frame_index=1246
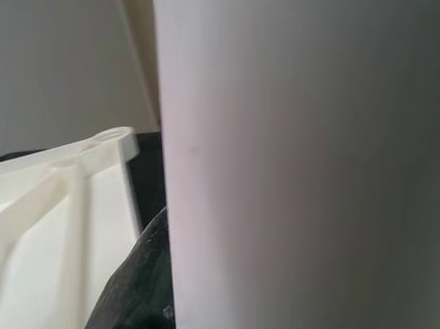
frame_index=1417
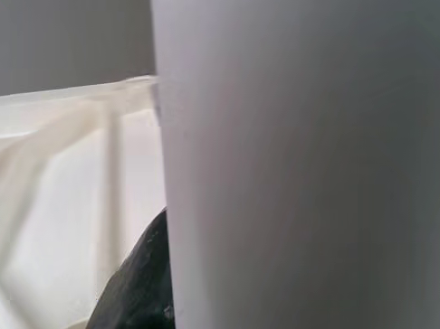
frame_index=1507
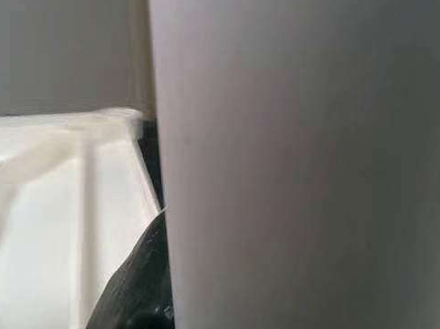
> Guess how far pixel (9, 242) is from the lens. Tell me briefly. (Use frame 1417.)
Around 29.8 centimetres.
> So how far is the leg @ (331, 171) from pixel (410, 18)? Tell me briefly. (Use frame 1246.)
Roughly 2.0 centimetres.
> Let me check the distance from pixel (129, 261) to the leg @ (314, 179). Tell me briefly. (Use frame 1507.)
4.1 centimetres
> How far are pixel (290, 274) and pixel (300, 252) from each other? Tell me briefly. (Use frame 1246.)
Best guess: 0.4 centimetres.
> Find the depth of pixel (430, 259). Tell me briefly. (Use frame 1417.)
Close to 5.0 centimetres.
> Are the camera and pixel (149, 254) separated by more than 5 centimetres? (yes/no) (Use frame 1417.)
yes
